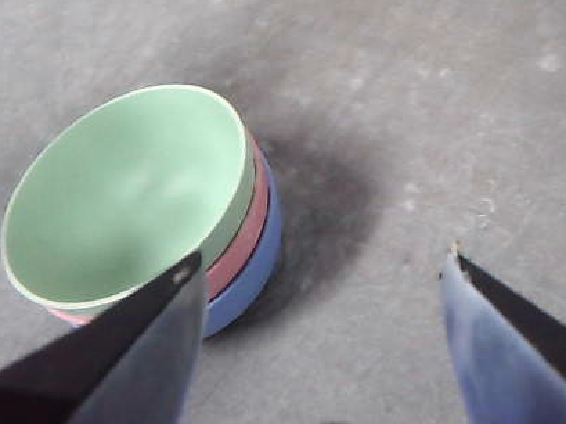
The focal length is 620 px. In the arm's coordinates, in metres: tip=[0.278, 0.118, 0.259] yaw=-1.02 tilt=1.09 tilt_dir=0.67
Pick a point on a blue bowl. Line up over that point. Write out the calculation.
Blue bowl: at (251, 280)
Where the gripper would land: below the picture
Gap right in the picture ≈ -0.083 m
Gap up in the picture ≈ 0.105 m
Picture right, in the arm's axes = (cos(yaw), sin(yaw)) = (cos(-1.02), sin(-1.02)) = (0.523, -0.852)
Picture up, in the arm's axes = (-sin(yaw), cos(yaw)) = (0.852, 0.523)
Move = gap right × picture right + gap up × picture up = -0.083 × (0.523, -0.852) + 0.105 × (0.852, 0.523) = (0.046, 0.126) m
Goal = tip + move = (0.278, 0.118) + (0.046, 0.126) = (0.324, 0.244) m
Length of the move = √(0.046² + 0.126²) = 0.134 m
Lined up already (within 0.02 m)? 0.134 ≥ 0.02, so no
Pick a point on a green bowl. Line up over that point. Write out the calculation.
Green bowl: at (143, 183)
Where the gripper would land: below the picture
Gap right in the picture ≈ -0.167 m
Gap up in the picture ≈ 0.187 m
Picture right, in the arm's axes = (cos(yaw), sin(yaw)) = (cos(-1.02), sin(-1.02)) = (0.523, -0.852)
Picture up, in the arm's axes = (-sin(yaw), cos(yaw)) = (0.852, 0.523)
Move = gap right × picture right + gap up × picture up = -0.167 × (0.523, -0.852) + 0.187 × (0.852, 0.523) = (0.072, 0.240) m
Goal = tip + move = (0.278, 0.118) + (0.072, 0.240) = (0.350, 0.358) m
Length of the move = √(0.072² + 0.240²) = 0.251 m
Lined up already (within 0.02 m)? 0.251 ≥ 0.02, so no
